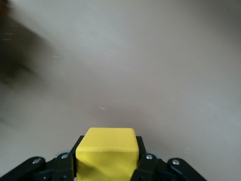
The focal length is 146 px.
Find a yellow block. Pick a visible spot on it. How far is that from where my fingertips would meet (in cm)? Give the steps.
Where the fingertips would meet: pixel (111, 144), depth ~ 16.4 cm
Yellow block: pixel (106, 152), depth ~ 11.1 cm
Forward = object depth - fingertip depth = 11.1 - 16.4 = -5.3 cm
Right of the fingertips ~ -0.1 cm
Down from the fingertips ~ -1.2 cm
Straight-line distance = sqrt(forward**2 + right**2 + down**2) = sqrt((-5.3)**2 + (-0.1)**2 + (-1.2)**2) = 5.4 cm
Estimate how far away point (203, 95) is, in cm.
38.8
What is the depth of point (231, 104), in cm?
38.8
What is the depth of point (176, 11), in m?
0.37
